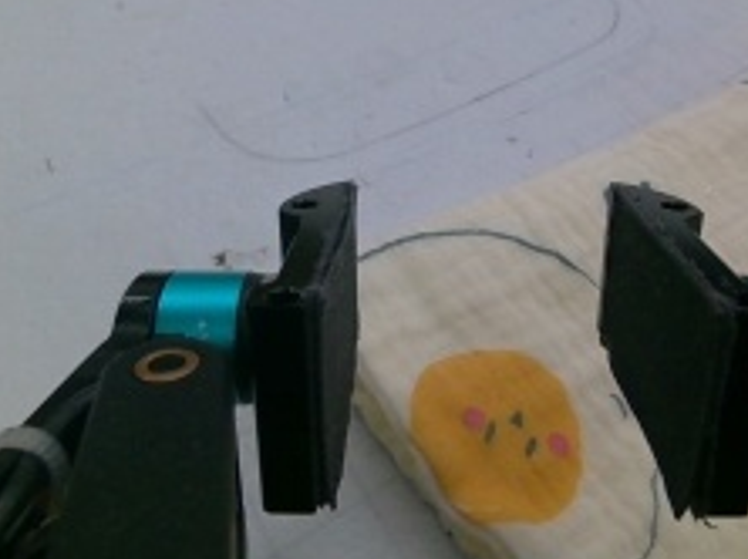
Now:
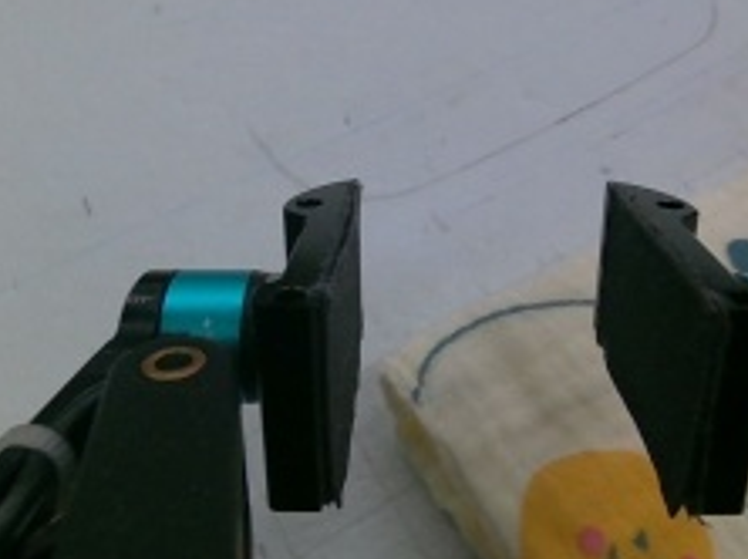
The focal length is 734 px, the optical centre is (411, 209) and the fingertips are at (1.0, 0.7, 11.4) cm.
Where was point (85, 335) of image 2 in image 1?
[45, 270]
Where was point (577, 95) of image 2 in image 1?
[491, 79]
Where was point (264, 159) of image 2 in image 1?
[210, 129]
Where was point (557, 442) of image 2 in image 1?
[450, 343]
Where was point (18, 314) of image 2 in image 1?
out of view
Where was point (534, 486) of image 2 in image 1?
[426, 374]
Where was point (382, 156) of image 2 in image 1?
[316, 127]
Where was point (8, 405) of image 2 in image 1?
out of view
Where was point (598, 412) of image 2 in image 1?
[486, 320]
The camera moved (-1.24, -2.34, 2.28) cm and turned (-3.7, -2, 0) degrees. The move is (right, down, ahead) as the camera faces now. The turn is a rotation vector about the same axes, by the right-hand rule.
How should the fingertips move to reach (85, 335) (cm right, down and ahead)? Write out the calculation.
In image 1: (45, 270)
Lens distortion: small
Corrected for the turn = (45, 270) rotated by (3.7, 2, 0) degrees = (78, 222)
Disparity in y = 222 - 335 = -113 px
Pixels from centre = 222 - 209 = 13 px
Depth = (focal length * move down - pixels from centre * move ahead) / disparity = (734 * (-2.34) - 13 * 2.28) / (-113) = (-1717.56 - 29.64) / (-113) = -1747.2 / (-113) = 15.5 cm
Right of the camera = (x - centre x) * depth / focal length = (85 - 411) * 15.5 / 734 = -6.9 cm
Down from the camera = (y - centre y) * depth / focal length = (335 - 209) * 15.5 / 734 = 2.7 cm
From the fingertips = (right, down, depth) - fingertips = (-6.9, 2.7, 15.5) - (1.0, 0.7, 11.4) = (-7.9, 2.0, 4.1) cm
Between the fingers? no
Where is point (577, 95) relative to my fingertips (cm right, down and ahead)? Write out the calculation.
In image 1: (491, 79)
Lens distortion: small
Corrected for the turn = (491, 79) rotated by (3.7, 2, 0) degrees = (518, 29)
Disparity in y = 29 - 95 = -66 px
Pixels from centre = 29 - 209 = -180 px
Depth = (focal length * move down - pixels from centre * move ahead) / disparity = (734 * (-2.34) - (-180) * 2.28) / (-66) = (-1717.56 - (-410.4)) / (-66) = -1307.16 / (-66) = 19.8 cm
Right of the camera = (x - centre x) * depth / focal length = (577 - 411) * 19.8 / 734 = 4.5 cm
Down from the camera = (y - centre y) * depth / focal length = (95 - 209) * 19.8 / 734 = -3.1 cm
From the fingertips = (right, down, depth) - fingertips = (4.5, -3.1, 19.8) - (1.0, 0.7, 11.4) = (3.5, -3.8, 8.4) cm
Between the fingers? no
